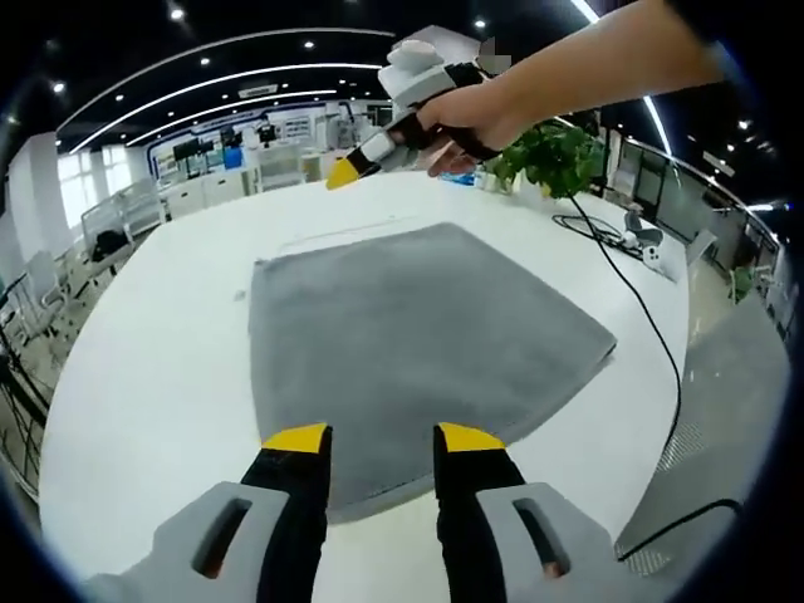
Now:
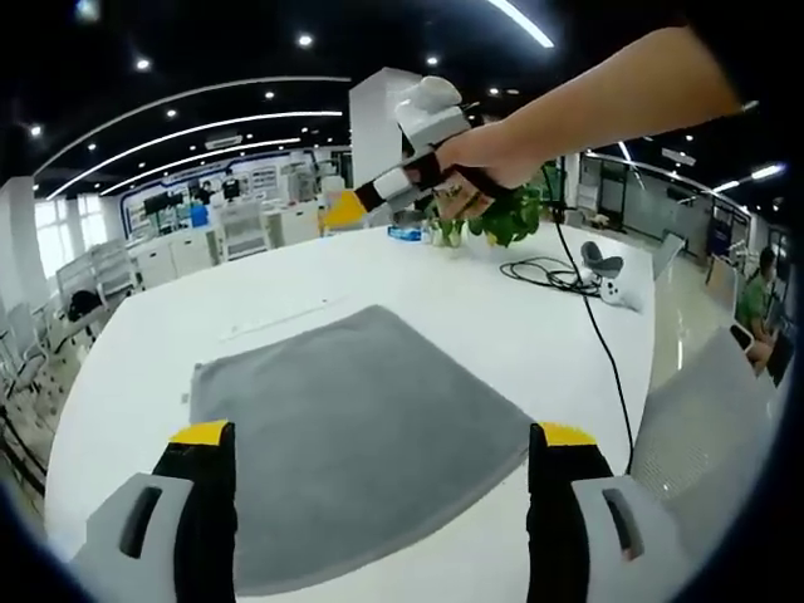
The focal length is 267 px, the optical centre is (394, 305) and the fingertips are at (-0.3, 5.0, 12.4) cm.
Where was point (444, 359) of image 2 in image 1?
[521, 271]
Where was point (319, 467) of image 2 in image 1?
[411, 351]
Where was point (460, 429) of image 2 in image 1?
[548, 328]
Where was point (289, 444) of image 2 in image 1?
[377, 329]
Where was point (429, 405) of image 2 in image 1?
[515, 304]
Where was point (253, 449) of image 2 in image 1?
[332, 335]
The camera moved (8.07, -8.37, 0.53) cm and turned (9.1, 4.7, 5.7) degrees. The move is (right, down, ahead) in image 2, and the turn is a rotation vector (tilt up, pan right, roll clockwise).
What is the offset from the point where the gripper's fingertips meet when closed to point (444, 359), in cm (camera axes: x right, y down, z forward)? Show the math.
Same point in image 1: (521, 271)
Lens distortion: too large to triangulate
Depth ≈ 37.3 cm
Right of the camera ≈ 7.1 cm
Down from the camera ≈ 7.9 cm
Offset = (right, down, depth) − fingertips = (7.1, 7.9, 37.3) − (-0.3, 5.0, 12.4) = (7.4, 2.9, 24.9) cm
Between the fingers? no
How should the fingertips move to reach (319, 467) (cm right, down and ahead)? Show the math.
Same point in image 1: (411, 351)
Lens distortion: too large to triangulate
Depth ≈ 22.1 cm
Right of the camera ≈ -7.4 cm
Down from the camera ≈ 16.1 cm
Offset = (right, down, depth) − fingertips = (-7.4, 16.1, 22.1) − (-0.3, 5.0, 12.4) = (-7.1, 11.1, 9.7) cm
Between the fingers? no
